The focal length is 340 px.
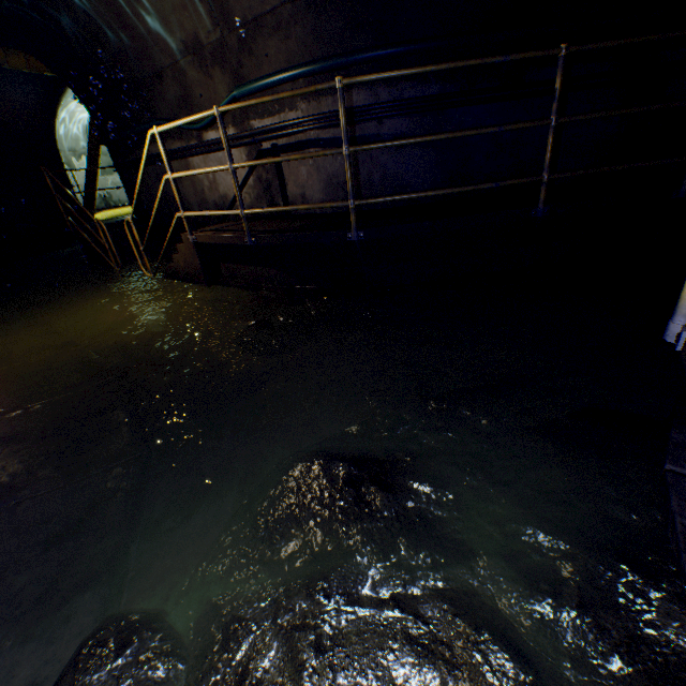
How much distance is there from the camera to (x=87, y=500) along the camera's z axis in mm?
1914

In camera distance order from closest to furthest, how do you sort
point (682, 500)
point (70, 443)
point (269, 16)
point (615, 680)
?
point (615, 680) < point (682, 500) < point (70, 443) < point (269, 16)

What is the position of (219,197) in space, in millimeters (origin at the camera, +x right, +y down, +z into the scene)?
(-2240, -2628, 6207)

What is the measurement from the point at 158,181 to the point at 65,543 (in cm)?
749

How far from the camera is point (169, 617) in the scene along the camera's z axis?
1433 millimetres

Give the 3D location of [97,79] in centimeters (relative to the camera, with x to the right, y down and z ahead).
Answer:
(-468, -501, 653)

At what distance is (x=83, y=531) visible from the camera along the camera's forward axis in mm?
1744

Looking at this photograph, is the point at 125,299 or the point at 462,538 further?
the point at 125,299

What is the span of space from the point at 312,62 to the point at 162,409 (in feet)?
13.5

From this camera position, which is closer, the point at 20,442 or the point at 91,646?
the point at 91,646

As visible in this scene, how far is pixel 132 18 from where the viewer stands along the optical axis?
16.5 feet

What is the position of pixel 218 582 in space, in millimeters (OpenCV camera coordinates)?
(-535, 1026, 1469)

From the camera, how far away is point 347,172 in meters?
3.22

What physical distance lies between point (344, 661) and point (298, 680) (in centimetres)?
13

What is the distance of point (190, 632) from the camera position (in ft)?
4.30

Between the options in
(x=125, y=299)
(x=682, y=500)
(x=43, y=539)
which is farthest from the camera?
(x=125, y=299)

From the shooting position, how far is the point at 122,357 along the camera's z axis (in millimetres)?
3818

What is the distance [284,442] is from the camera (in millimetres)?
2328

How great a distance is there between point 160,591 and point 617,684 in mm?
1742

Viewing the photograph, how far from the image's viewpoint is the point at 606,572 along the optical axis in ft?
4.09

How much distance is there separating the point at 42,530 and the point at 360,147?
350 cm

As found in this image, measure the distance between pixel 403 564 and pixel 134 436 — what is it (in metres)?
1.96
